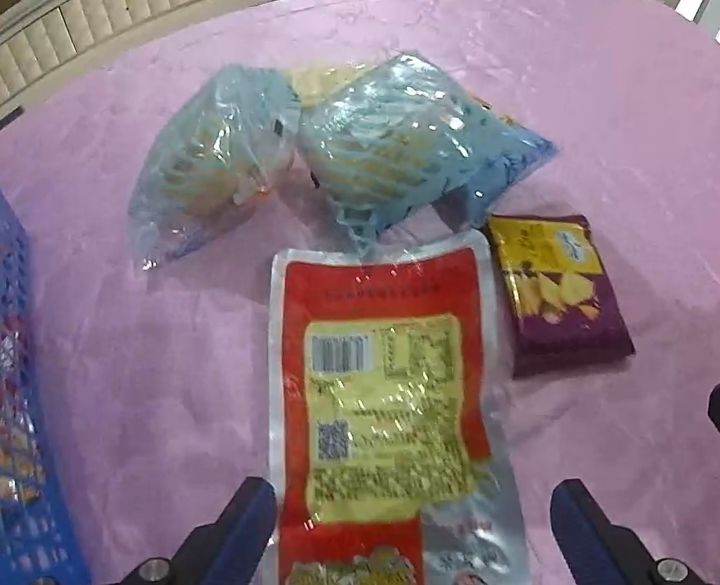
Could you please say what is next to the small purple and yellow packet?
The large red and silver packet is next to it, on its left.
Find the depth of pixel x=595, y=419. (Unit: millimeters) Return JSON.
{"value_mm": 125}
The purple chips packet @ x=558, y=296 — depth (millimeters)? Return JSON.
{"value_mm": 146}
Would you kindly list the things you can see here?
I can see clear bluish plastic packages, a large packet with a barcode, a smaller packet, part of a basket and the gripper's fingers on a covered table.
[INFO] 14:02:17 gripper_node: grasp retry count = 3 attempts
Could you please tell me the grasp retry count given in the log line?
The log line gives a grasp retry count of 3 attempts.
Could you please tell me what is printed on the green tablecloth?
The table covering is pink, not green.
